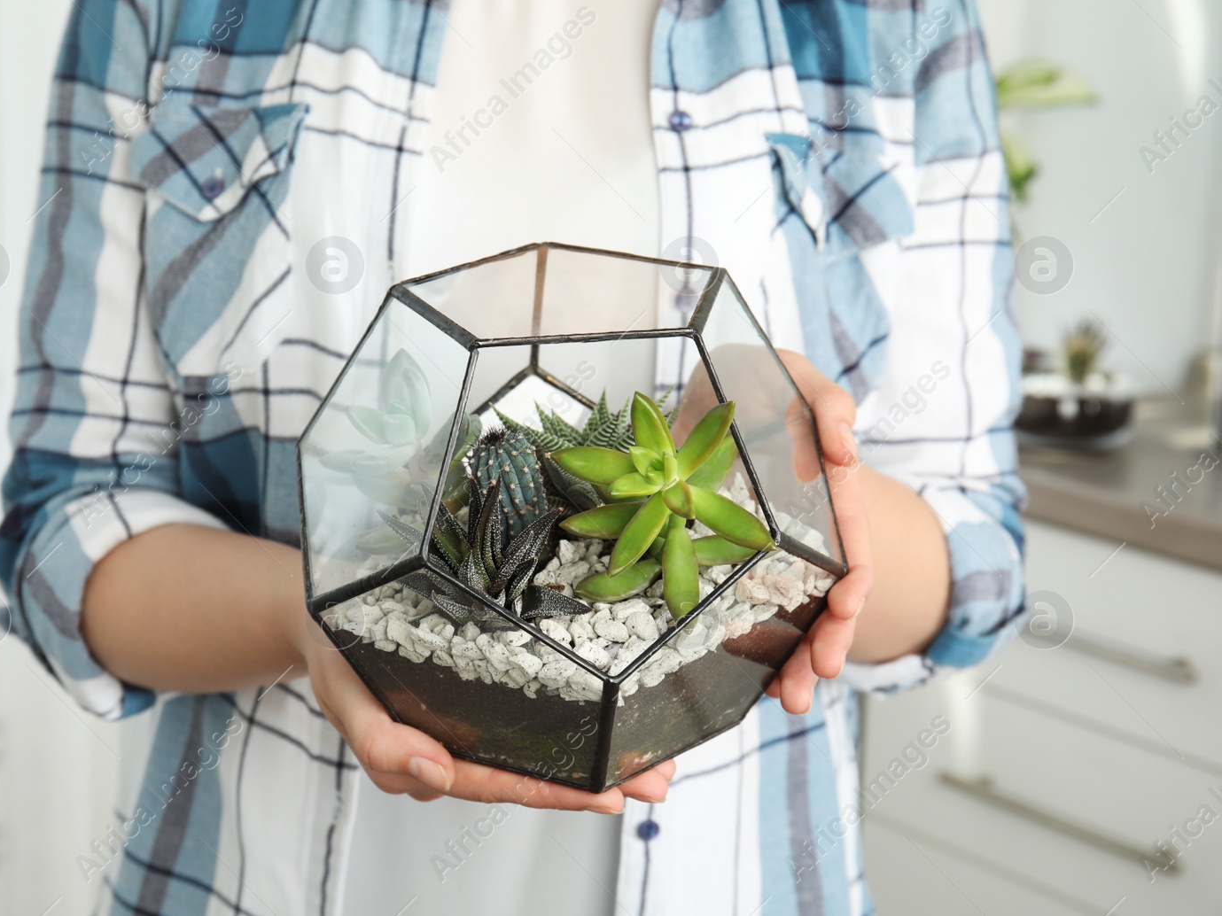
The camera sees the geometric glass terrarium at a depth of 21.3 in.
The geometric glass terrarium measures 7.9 in across.
